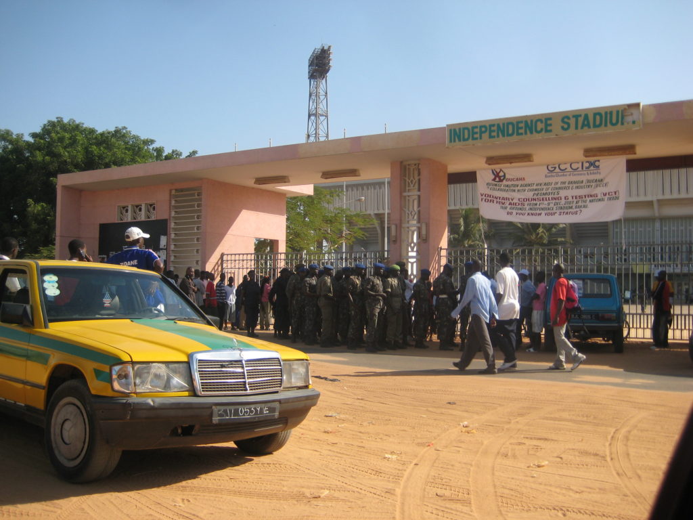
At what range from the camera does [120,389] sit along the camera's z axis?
4.54 metres

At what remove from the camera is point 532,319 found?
14.5 metres

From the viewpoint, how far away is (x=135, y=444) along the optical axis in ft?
15.0

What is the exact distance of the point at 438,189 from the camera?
17047 millimetres

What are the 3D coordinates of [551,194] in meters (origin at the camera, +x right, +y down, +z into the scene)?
(4.81, -1.53, 15.63)

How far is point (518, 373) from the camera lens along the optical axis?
35.4ft

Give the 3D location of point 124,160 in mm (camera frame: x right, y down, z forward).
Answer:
(-10947, -4931, 32875)

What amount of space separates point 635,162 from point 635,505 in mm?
13518

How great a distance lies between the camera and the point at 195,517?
4223 millimetres

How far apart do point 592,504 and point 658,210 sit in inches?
1484

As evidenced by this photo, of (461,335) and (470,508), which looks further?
(461,335)

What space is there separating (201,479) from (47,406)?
1.31 meters

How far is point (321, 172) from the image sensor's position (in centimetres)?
1905

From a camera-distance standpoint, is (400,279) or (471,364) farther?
(400,279)

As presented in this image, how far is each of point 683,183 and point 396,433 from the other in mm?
36518

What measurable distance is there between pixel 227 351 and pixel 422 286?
10.0 metres

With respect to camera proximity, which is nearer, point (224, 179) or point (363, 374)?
point (363, 374)

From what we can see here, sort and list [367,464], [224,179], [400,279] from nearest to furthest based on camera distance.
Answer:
[367,464], [400,279], [224,179]

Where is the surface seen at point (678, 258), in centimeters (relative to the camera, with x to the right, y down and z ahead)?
(766, -2, 1535)

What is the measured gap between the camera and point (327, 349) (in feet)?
48.1

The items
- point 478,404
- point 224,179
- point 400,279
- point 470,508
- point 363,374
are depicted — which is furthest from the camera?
point 224,179

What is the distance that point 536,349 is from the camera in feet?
47.9

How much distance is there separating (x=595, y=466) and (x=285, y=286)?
11758 millimetres
